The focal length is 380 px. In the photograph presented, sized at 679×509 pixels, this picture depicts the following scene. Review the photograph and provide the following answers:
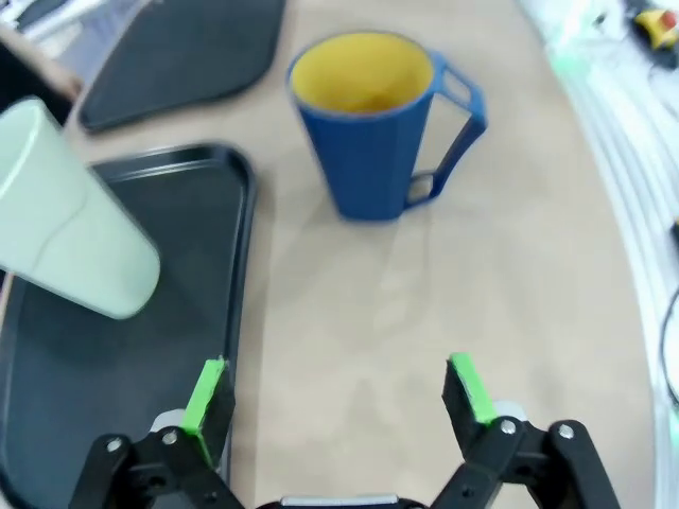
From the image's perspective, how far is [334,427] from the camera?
8.74 inches

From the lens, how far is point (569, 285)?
23.9 cm

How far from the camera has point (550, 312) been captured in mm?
234

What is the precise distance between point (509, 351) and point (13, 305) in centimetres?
43.5

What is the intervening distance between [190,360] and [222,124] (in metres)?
0.219

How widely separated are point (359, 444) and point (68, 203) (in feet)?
0.719

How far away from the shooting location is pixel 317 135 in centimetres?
19.1

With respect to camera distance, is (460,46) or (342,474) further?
(460,46)

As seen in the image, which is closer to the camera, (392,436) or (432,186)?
(392,436)

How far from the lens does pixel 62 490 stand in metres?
0.209

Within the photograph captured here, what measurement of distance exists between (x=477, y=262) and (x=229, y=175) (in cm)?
20.8

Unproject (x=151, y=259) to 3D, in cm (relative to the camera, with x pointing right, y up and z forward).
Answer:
(-14.1, 0.1, 26.6)

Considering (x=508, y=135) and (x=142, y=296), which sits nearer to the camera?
(x=142, y=296)

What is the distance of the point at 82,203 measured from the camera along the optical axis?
0.182m

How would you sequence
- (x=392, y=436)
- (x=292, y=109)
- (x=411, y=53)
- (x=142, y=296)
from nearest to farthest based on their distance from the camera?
1. (x=411, y=53)
2. (x=392, y=436)
3. (x=142, y=296)
4. (x=292, y=109)

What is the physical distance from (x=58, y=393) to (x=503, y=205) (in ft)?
1.275

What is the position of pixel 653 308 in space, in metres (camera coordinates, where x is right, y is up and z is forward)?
(0.380, -0.057, 0.350)

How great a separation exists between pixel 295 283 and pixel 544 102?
286 millimetres

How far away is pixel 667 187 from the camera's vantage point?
408 millimetres

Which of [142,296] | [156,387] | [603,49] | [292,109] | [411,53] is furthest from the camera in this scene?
[603,49]

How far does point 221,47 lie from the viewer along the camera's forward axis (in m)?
0.394

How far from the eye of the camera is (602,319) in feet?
0.741

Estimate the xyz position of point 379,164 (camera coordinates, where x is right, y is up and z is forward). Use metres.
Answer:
(0.022, 0.052, 0.203)
